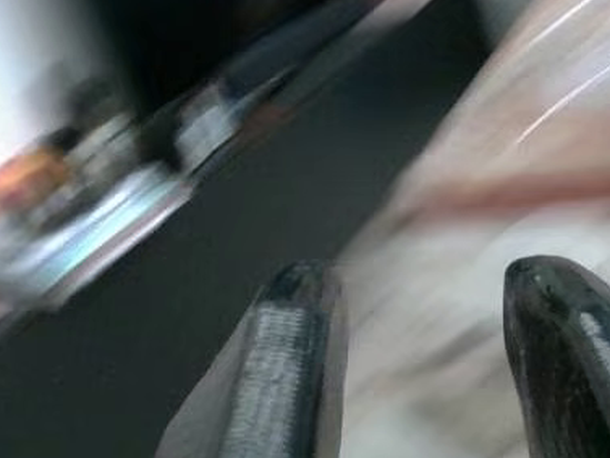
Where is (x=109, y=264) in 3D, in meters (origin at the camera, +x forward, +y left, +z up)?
(0.953, 0.270, -0.051)

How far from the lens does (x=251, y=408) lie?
0.062 metres

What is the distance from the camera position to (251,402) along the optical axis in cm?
6.2

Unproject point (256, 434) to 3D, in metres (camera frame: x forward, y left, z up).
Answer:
(0.060, 0.004, -0.018)

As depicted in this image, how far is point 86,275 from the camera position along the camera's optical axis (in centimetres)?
94.8

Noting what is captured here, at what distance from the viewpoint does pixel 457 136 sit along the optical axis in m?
0.415

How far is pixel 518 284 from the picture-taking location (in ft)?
0.291

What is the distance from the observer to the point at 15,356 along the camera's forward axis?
2.857 feet

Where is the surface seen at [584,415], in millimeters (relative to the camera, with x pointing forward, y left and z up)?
(64, -28, -19)

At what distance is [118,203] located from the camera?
103.3 cm

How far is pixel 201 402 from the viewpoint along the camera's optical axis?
2.63 inches

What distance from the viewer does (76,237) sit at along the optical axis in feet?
3.230
